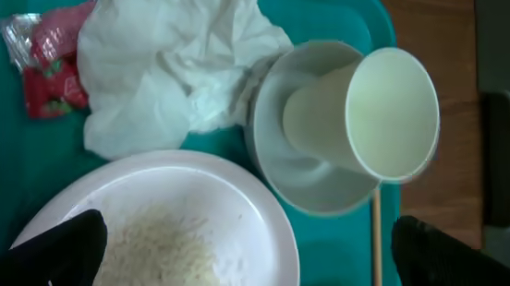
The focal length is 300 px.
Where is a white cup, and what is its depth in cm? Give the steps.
Position in the image: (377, 146)
Endpoints: (308, 154), (435, 94)
Apparent size = sqrt((435 - 308)^2 + (154 - 94)^2) = 140 px
Actual size: about 8.9 cm
Distance = focal length * actual size / apparent size = 300 * 8.9 / 140 = 19.1 cm
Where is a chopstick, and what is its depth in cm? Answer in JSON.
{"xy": [377, 249], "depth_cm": 28.0}
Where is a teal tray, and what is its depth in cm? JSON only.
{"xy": [37, 158], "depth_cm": 18.2}
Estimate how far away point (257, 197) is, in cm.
22.0
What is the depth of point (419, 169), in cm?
18.1
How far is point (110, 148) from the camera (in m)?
0.179
